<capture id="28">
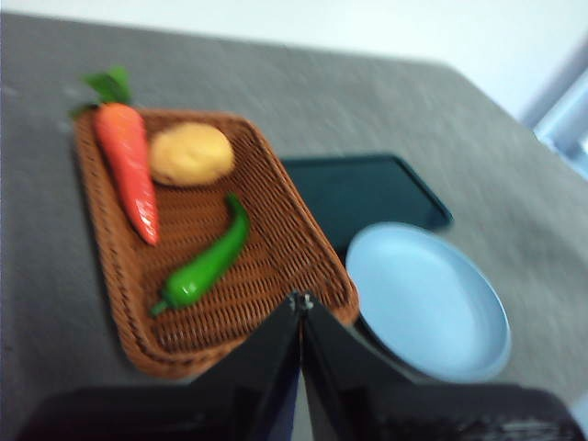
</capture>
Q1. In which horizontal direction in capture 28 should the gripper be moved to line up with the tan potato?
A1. left

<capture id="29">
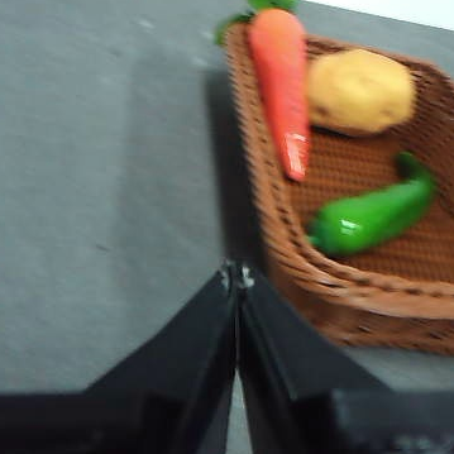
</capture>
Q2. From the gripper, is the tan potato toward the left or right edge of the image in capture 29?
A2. right

